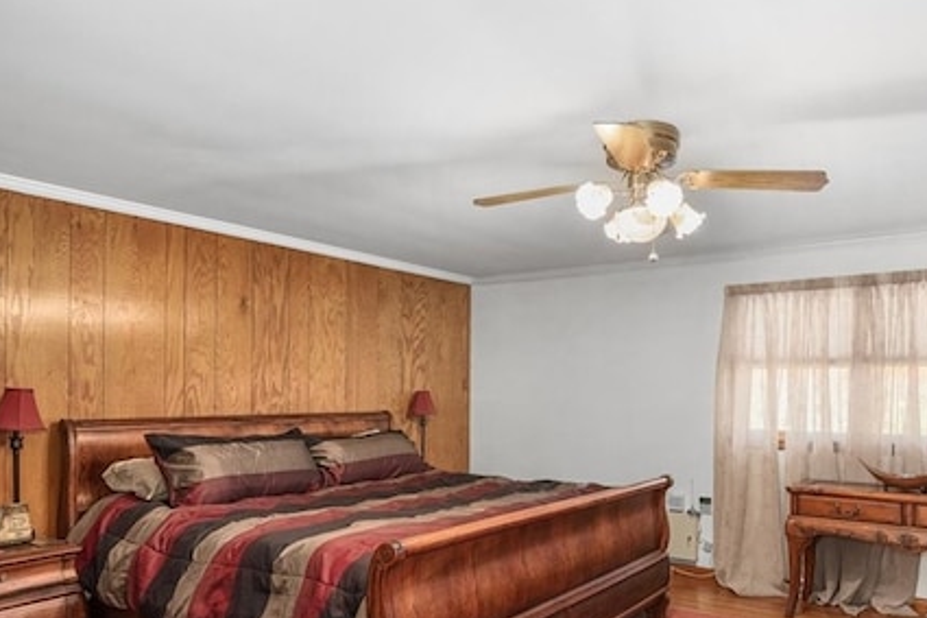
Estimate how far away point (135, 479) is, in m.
3.393
